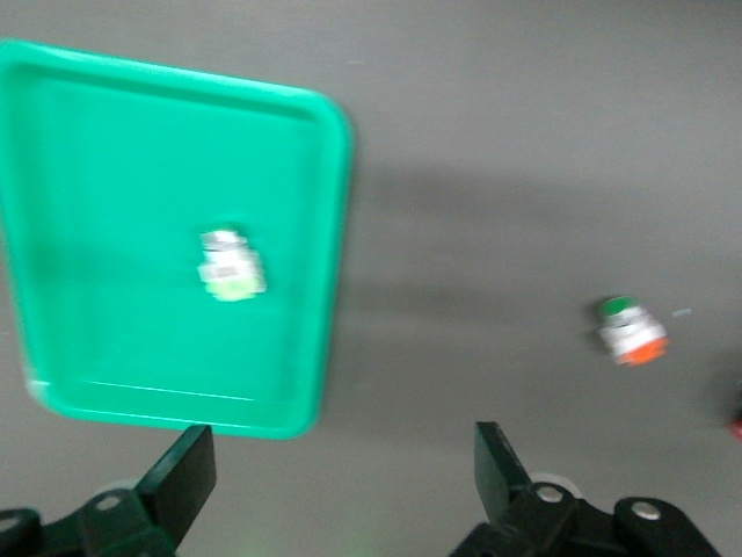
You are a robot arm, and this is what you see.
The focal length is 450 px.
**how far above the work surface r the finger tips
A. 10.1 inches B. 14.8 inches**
A. 10.1 inches

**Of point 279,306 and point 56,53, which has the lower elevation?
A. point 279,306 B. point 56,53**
A. point 279,306

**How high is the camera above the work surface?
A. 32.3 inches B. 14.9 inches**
B. 14.9 inches

